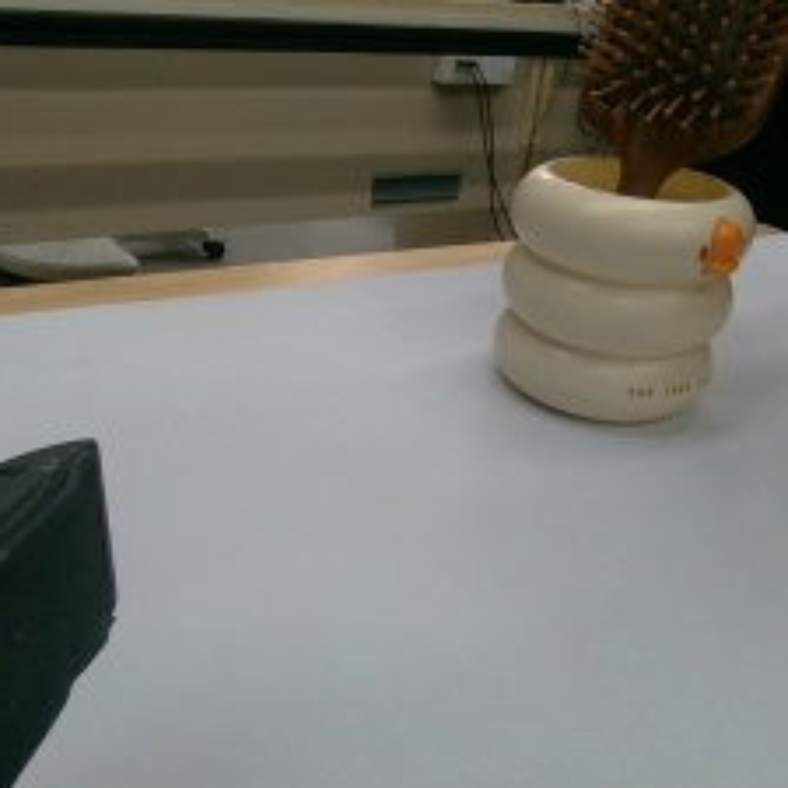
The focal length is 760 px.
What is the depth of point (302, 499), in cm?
27.4
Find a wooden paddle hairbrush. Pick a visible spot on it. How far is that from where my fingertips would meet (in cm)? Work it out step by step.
Where the fingertips would meet: pixel (459, 463), depth ~ 11.2 cm
Wooden paddle hairbrush: pixel (684, 57), depth ~ 30.1 cm
Forward = object depth - fingertip depth = 30.1 - 11.2 = 18.9 cm
Right of the fingertips ~ 10.8 cm
Down from the fingertips ~ -15.1 cm
Total distance = sqrt(forward**2 + right**2 + down**2) = sqrt(18.9**2 + 10.8**2 + (-15.1)**2) = 26.5 cm
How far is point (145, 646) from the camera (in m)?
0.21
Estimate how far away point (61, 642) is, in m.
0.08
